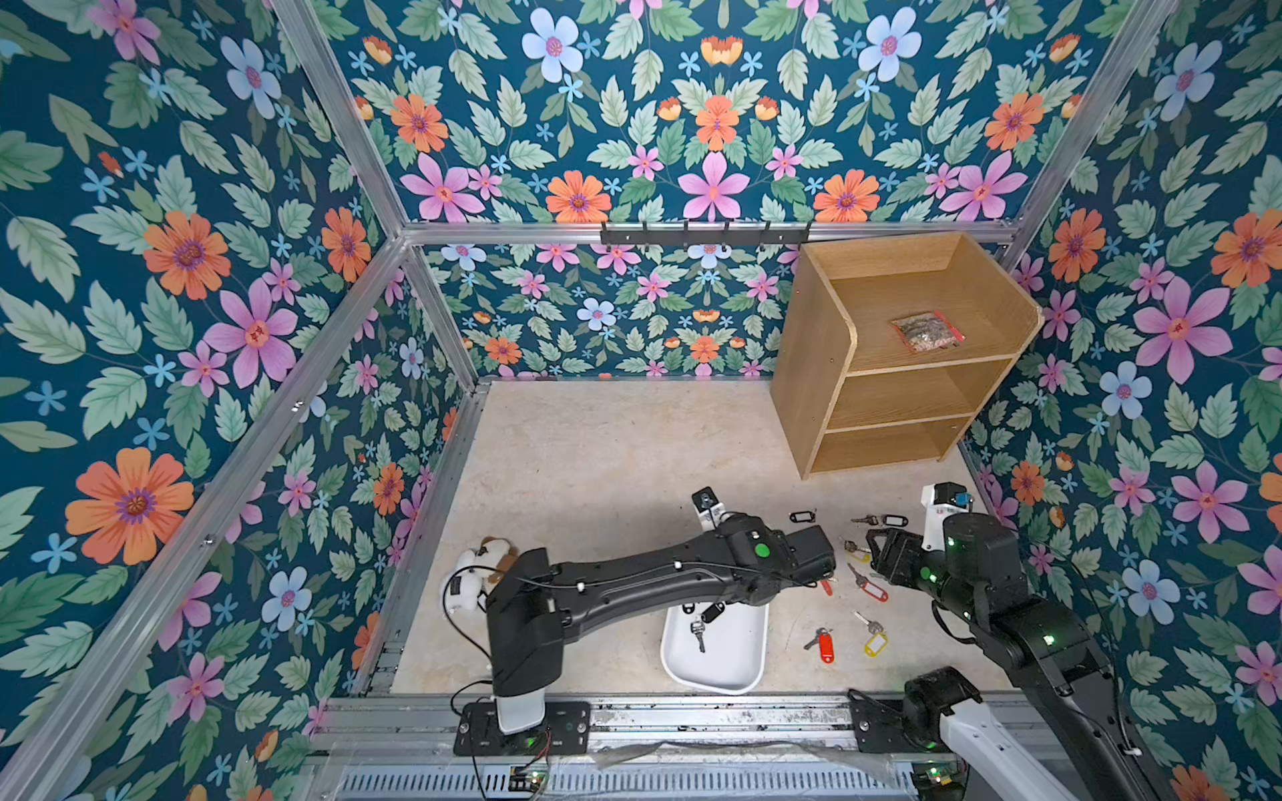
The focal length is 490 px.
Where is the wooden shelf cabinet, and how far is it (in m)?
(880, 356), 0.818 m
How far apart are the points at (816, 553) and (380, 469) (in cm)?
81.3
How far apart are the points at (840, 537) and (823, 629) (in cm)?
18.8
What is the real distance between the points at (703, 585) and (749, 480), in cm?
59.8
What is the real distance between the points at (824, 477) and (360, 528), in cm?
89.7
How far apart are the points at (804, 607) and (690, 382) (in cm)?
61.0
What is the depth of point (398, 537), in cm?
98.3
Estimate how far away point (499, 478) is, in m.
1.043
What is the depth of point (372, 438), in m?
0.913
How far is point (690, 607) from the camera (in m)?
0.867
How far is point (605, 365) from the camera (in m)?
1.246
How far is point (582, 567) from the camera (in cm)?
46.4
